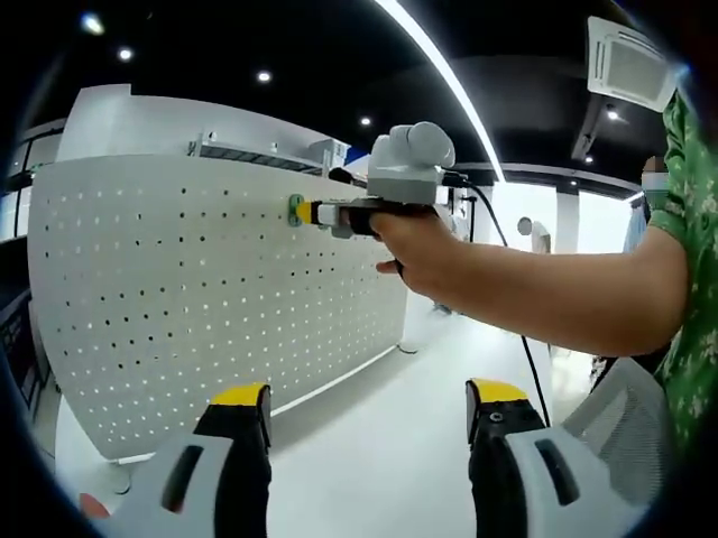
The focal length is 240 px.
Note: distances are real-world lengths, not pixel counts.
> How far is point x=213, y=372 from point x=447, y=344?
58.5 centimetres
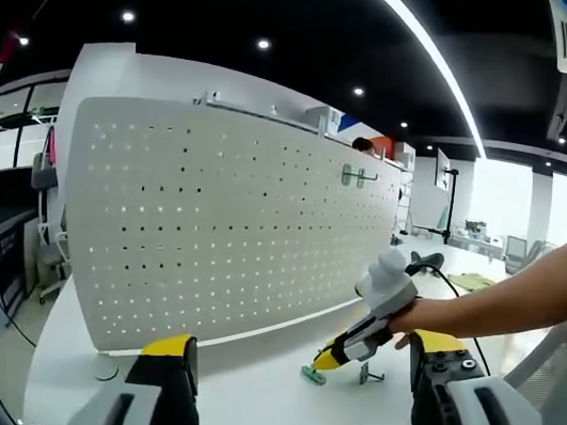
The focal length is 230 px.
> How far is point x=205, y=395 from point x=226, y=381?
4.2 centimetres
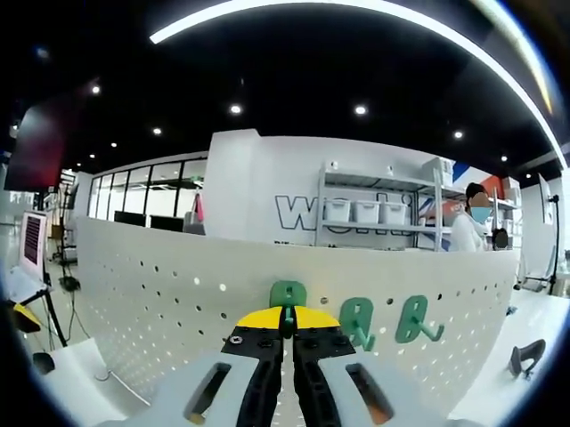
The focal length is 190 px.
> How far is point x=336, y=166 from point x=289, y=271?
203.5 centimetres
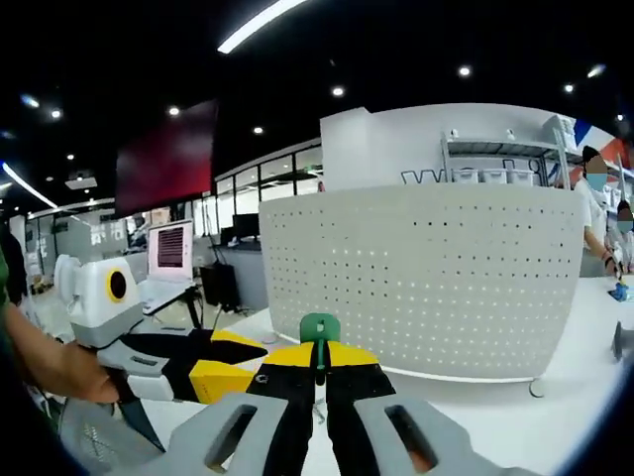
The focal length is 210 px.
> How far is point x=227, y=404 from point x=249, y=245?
267.9 centimetres
